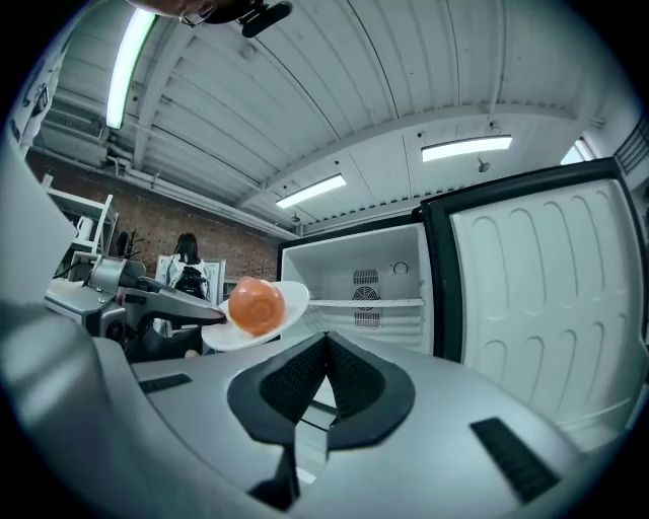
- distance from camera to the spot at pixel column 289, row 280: 0.447 metres
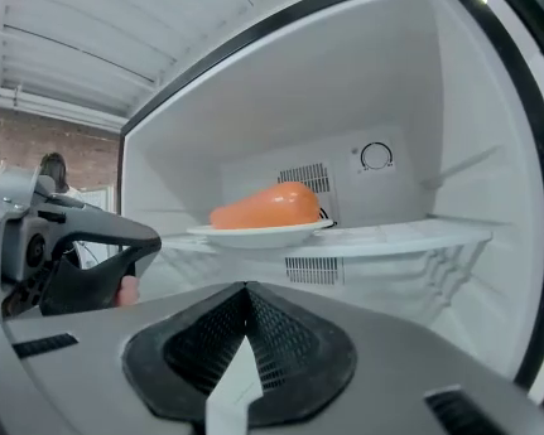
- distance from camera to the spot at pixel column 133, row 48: 1.135 metres
